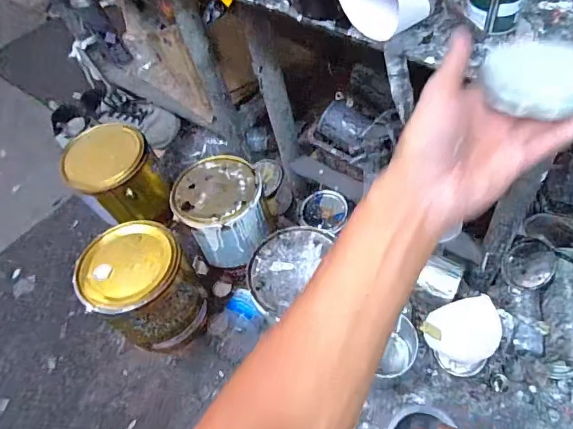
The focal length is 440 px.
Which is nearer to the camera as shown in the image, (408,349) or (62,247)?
(408,349)

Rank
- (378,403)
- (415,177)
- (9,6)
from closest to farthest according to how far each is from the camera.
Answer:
(415,177), (378,403), (9,6)

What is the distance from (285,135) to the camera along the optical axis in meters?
0.840

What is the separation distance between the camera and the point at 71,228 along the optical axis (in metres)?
1.092

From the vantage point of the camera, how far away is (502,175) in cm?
27.6

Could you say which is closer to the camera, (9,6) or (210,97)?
(210,97)

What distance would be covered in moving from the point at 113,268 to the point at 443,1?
2.067 ft

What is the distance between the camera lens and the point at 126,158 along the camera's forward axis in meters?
0.880

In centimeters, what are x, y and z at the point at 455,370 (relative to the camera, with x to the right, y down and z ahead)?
(30.0, 27.3, 75.0)

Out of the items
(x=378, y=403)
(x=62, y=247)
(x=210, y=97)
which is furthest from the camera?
(x=62, y=247)

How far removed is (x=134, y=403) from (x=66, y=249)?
16.38 inches

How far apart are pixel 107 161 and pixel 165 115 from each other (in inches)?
10.08

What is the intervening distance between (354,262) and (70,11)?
3.361ft

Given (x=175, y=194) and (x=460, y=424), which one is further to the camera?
(x=175, y=194)

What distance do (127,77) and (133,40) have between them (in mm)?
103

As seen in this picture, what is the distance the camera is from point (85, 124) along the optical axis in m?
1.099

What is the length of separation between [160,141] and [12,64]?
33.25 inches

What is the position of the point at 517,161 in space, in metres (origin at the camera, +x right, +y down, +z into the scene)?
(0.159, -0.037, 0.280)

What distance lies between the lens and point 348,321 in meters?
0.264

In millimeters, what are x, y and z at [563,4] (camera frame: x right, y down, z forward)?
(290, -221, 411)

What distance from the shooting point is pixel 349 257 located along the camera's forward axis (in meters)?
0.270

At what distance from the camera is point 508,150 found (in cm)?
28.5

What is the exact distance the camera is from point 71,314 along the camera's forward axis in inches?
38.05
